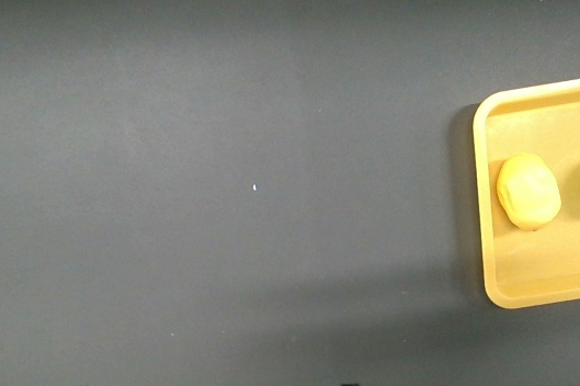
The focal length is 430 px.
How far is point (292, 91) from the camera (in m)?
0.516
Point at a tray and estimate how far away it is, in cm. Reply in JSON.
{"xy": [536, 282], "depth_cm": 54.0}
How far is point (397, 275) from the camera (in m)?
0.548
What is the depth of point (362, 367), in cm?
56.6
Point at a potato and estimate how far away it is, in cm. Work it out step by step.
Location: (527, 194)
Edges: (508, 159), (547, 223)
Span in pixels = √((547 − 508)² + (223 − 159)²) = 75 px
True span ≈ 8.4 cm
Distance from the camera = focal length × true span ÷ span in pixels = 430 × 8.4 ÷ 75 = 48.2 cm
